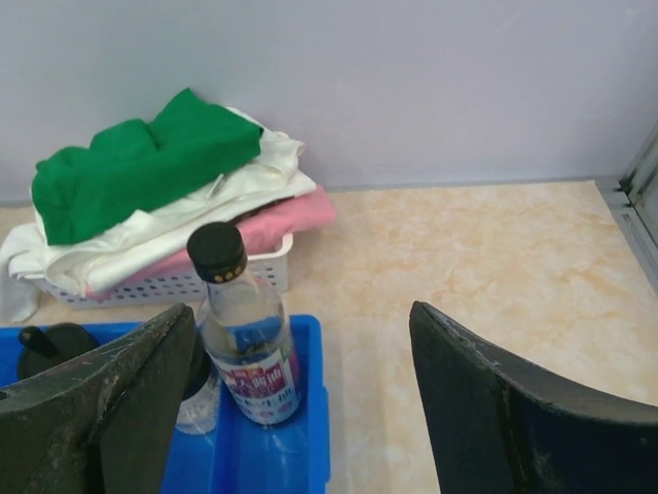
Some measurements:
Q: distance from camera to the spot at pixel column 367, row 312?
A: 0.506 m
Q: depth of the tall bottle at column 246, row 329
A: 0.291 m
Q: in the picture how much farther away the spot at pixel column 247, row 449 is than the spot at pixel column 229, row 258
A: 0.171 m
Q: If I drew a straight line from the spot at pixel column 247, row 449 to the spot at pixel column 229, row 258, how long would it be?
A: 0.252 m
